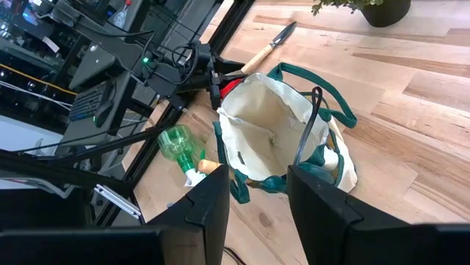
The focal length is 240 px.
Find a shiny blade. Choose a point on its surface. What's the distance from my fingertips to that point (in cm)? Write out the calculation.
Where the fingertips would meet: at (262, 173), depth ≈ 10.9 cm
Shiny blade: at (281, 37), depth ≈ 57.9 cm
Forward = object depth - fingertip depth = 57.9 - 10.9 = 47.0 cm
Right of the fingertips ≈ 9.2 cm
Down from the fingertips ≈ -25.2 cm
Distance = sqrt(forward^2 + right^2 + down^2) = sqrt(47.0^2 + 9.2^2 + (-25.2)^2) = 54.1 cm
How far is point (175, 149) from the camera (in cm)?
59.0
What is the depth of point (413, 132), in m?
0.330
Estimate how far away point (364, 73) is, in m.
0.411
